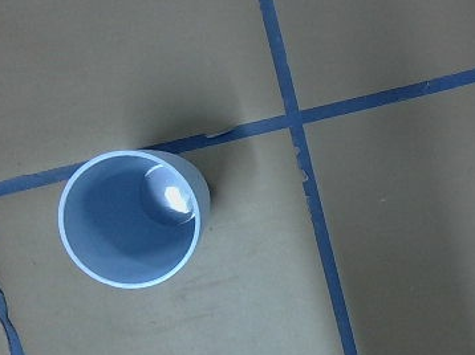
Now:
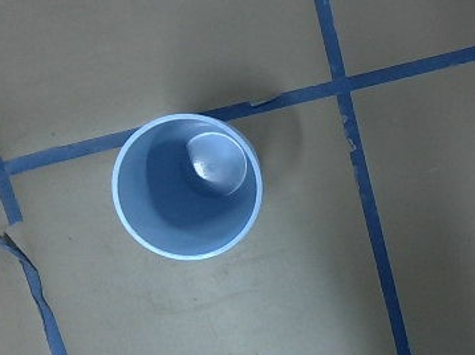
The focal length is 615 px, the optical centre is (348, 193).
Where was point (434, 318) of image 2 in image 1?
[386, 343]
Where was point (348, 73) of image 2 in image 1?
[301, 107]
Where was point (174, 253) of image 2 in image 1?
[118, 281]
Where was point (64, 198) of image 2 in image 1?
[29, 224]
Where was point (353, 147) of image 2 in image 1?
[306, 178]
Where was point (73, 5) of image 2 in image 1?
[39, 43]
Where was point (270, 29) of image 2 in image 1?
[225, 66]
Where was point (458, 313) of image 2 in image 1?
[409, 339]
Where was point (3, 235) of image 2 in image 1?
out of view
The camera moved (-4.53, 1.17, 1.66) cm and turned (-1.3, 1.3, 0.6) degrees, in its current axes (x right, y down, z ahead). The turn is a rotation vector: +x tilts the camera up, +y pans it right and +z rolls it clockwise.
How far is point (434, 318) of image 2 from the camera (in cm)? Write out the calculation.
Same point in image 1: (386, 343)
Lens distortion: small
Without the rotation = (386, 343) rotated by (1.3, -1.3, -0.6) degrees = (373, 328)
Parallax in x = 373 − 434 = -61 px
Pixels from centre = 373 − 348 = 25 px
Depth = (focal length × move right − pixels from centre × move ahead) / parallax = (615 × (-4.53) − 25 × 1.66) / (-61) = (-2785.95 − 41.5) / (-61) = -2827.45 / (-61) = 46.4 cm
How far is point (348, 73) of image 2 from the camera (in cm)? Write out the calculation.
Same point in image 1: (301, 107)
Lens distortion: small
Without the rotation = (301, 107) rotated by (1.3, -1.3, -0.6) degrees = (286, 93)
Parallax in x = 286 − 348 = -62 px
Pixels from centre = 286 − 348 = -62 px
Depth = (focal length × move right − pixels from centre × move ahead) / parallax = (615 × (-4.53) − (-62) × 1.66) / (-62) = (-2785.95 − (-102.92)) / (-62) = -2683.03 / (-62) = 43.3 cm
